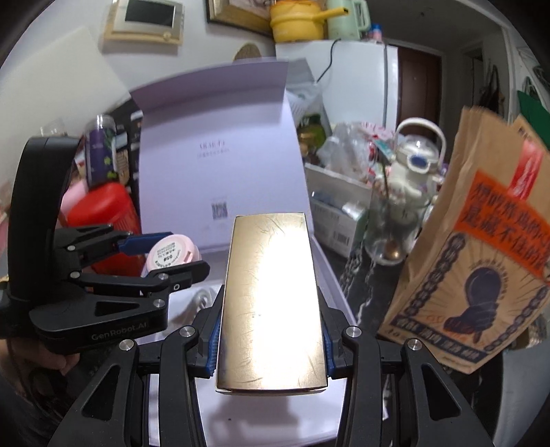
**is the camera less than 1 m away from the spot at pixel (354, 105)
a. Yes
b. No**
a.

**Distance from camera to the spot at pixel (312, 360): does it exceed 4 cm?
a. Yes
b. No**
a.

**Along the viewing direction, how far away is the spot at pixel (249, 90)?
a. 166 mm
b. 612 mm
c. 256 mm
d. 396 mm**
c.

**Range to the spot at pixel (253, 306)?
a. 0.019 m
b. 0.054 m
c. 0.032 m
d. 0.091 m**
d.

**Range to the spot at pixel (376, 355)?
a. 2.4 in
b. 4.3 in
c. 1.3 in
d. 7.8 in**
a.

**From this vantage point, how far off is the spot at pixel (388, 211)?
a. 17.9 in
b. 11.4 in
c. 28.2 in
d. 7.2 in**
b.

